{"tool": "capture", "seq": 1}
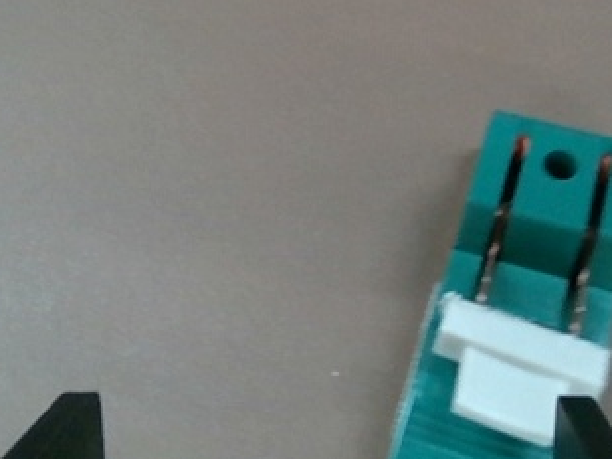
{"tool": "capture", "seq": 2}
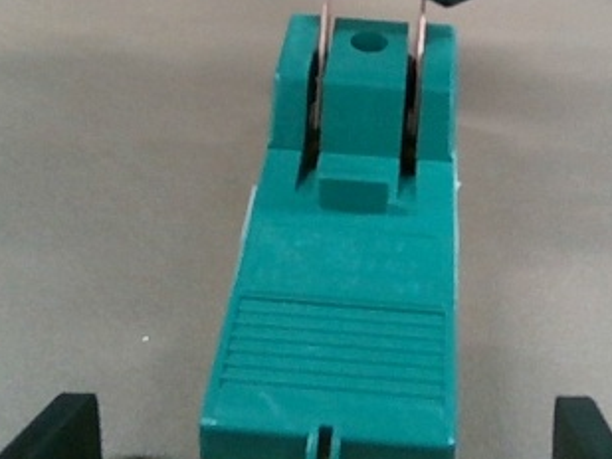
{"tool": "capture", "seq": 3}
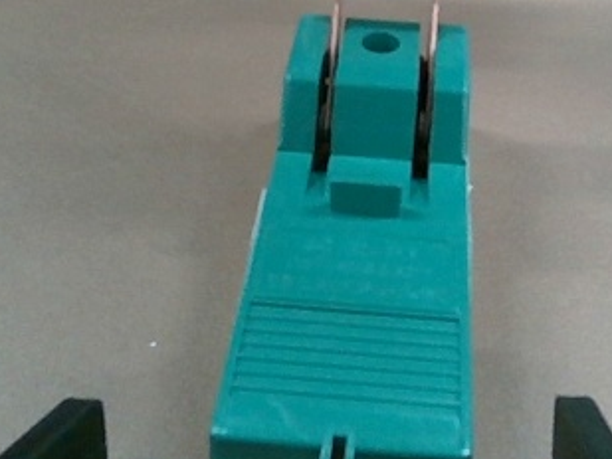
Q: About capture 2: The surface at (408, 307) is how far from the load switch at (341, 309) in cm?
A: 1.3 cm
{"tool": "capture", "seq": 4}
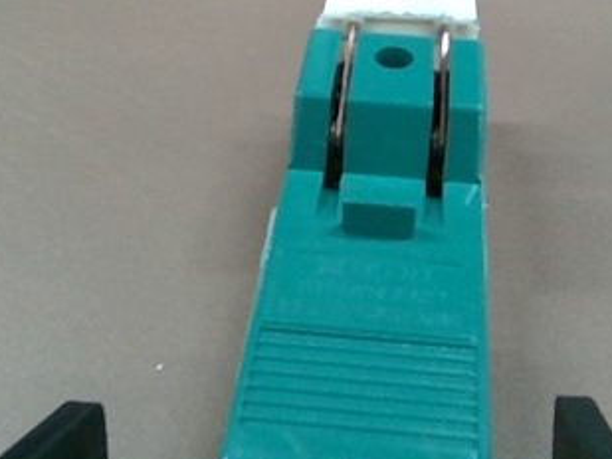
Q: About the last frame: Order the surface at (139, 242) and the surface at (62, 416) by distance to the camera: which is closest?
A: the surface at (62, 416)
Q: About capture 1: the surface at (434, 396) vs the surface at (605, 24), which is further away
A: the surface at (605, 24)
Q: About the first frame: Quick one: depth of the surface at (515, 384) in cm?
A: 16.8 cm
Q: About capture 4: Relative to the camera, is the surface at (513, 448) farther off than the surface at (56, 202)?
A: no
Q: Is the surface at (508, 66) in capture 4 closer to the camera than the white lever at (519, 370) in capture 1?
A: no
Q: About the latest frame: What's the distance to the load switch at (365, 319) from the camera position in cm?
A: 14.1 cm
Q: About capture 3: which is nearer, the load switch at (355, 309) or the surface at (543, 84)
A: the load switch at (355, 309)
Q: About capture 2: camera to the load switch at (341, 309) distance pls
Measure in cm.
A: 14.6 cm
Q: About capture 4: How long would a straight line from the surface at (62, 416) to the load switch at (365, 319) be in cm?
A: 5.8 cm
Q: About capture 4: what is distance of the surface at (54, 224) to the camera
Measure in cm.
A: 20.2 cm
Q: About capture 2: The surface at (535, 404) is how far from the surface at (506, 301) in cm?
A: 2.8 cm
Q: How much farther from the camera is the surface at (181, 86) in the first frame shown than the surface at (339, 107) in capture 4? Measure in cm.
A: 10.2 cm
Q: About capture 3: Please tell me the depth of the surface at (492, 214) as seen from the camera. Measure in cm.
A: 20.1 cm
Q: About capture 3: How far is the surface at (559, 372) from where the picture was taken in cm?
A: 16.8 cm
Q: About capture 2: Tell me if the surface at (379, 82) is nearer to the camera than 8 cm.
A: no
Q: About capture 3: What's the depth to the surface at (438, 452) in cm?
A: 12.5 cm
